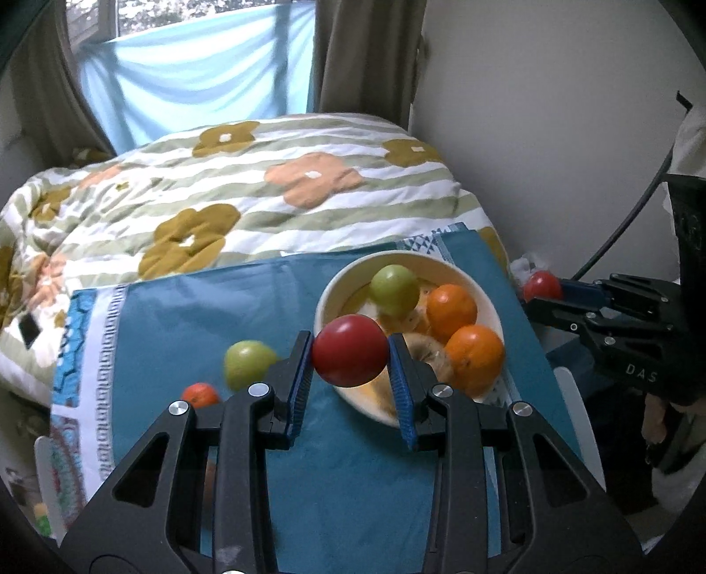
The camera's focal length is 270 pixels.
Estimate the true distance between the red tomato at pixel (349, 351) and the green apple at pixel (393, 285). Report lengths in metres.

I'd say 0.166 m.

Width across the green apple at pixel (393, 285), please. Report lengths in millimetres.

Roughly 52 mm.

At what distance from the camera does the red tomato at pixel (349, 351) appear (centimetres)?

Its depth is about 10.4 cm.

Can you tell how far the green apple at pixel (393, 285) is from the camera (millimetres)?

Somewhere near 264 mm.

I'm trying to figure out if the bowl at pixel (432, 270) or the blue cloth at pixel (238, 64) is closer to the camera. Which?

The bowl is the nearer one.

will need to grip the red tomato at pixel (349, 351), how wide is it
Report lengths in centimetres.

It measures about 3.2 cm.

